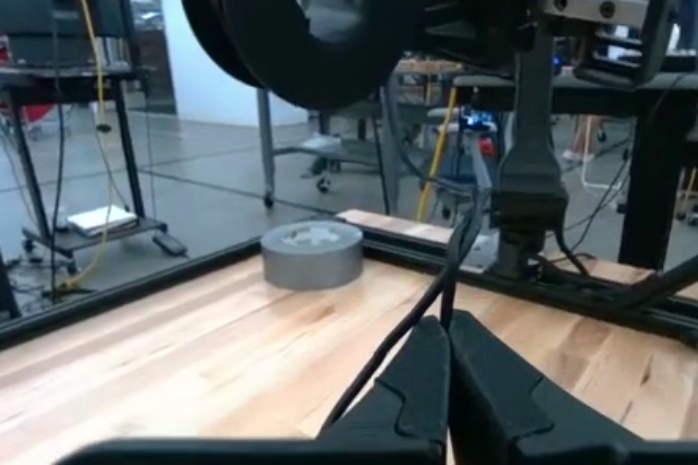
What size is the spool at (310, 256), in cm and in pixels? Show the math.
True span ≈ 12.5 cm
Edge pixels: (263, 256), (361, 256)
Span in the image = 361 - 263 = 98 px
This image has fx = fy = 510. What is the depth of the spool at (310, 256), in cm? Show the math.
Distance from the camera = focal length * true span / span in the image = 510 * 12.5 / 98 = 65.1 cm
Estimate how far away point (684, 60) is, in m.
1.125
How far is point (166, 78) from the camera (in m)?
5.993
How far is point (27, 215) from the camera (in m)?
3.012
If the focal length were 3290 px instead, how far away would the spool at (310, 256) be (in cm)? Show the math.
Distance from the camera = focal length * true span / span in the image = 3290 * 12.5 / 98 = 419.6 cm
